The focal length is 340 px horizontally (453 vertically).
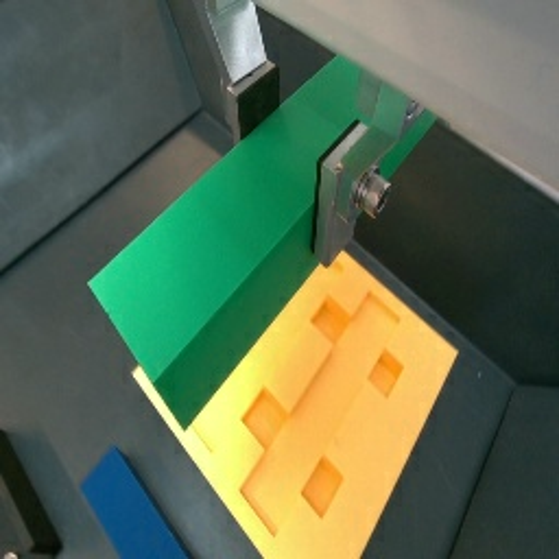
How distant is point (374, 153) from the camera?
0.107m

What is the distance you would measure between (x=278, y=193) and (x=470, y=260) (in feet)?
1.010

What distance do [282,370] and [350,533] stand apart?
0.389 ft

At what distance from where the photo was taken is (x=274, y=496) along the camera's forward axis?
29.6 centimetres

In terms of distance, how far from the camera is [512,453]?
33.4 cm

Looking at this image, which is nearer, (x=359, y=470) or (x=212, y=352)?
(x=212, y=352)

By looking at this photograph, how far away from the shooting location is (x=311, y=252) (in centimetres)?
13.4

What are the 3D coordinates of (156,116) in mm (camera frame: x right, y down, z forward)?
(-184, -191, 532)

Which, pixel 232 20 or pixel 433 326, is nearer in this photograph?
pixel 232 20

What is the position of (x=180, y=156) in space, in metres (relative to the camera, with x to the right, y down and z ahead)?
(-0.145, -0.144, 0.529)

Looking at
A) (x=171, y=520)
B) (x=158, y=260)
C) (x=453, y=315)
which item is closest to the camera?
(x=158, y=260)

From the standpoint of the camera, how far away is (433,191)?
0.343 metres

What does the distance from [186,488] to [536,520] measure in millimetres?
312

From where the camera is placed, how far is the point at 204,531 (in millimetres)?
321

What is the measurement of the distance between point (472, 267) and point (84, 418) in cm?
43.0

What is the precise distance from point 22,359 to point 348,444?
0.367m

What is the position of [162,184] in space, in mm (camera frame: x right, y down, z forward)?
(-164, -105, 504)

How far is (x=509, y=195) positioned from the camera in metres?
0.293

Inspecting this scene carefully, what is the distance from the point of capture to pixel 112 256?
0.449 metres

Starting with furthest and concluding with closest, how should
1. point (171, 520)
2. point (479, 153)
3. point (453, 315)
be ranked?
1. point (453, 315)
2. point (171, 520)
3. point (479, 153)

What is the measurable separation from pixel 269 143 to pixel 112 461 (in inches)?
11.18

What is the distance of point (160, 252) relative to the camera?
110mm

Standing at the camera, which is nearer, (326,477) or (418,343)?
(326,477)
